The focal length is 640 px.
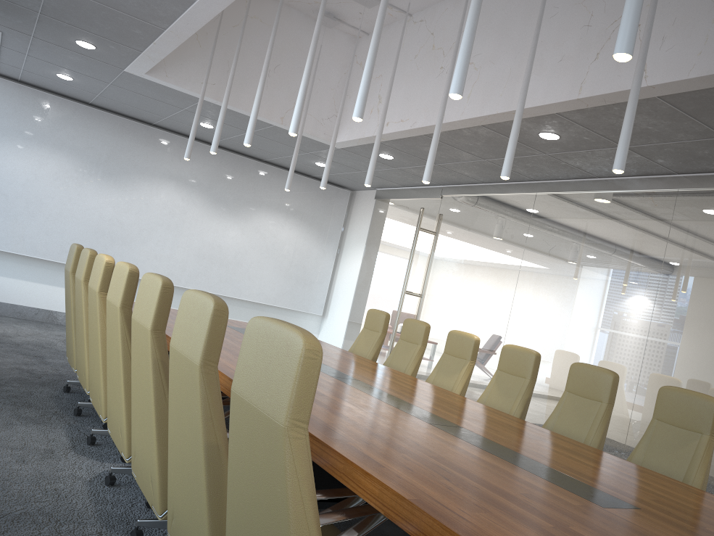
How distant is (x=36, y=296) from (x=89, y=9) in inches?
224

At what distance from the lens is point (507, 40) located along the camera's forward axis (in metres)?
6.16

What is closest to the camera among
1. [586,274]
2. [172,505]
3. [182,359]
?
[182,359]

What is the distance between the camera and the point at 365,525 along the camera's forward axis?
2.50 m

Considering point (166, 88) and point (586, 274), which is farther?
point (166, 88)

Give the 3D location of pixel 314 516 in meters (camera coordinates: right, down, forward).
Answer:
(-0.11, 0.68, 1.75)

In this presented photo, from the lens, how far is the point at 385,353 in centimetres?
1053

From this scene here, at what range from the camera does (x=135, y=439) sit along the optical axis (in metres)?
3.47

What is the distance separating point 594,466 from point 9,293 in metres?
9.19

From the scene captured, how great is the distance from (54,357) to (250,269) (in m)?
4.43

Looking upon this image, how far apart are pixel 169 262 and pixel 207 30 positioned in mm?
4314

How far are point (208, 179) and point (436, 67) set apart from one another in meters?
5.29

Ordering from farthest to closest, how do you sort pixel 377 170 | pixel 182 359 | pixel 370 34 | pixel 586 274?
pixel 377 170, pixel 370 34, pixel 586 274, pixel 182 359

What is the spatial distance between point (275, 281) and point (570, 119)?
715cm

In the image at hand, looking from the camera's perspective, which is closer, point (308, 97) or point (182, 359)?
point (182, 359)

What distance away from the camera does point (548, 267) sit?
26.2 feet

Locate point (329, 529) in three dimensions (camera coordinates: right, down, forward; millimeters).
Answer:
(-126, 1196, 2952)

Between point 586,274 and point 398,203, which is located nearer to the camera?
point 586,274

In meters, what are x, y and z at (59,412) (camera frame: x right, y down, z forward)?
(-2.51, 1.22, 5.45)

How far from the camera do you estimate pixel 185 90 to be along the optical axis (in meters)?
7.87

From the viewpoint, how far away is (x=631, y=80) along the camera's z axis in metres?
4.82

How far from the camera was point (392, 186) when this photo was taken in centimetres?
1120

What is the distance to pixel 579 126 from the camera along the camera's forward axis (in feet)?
19.5
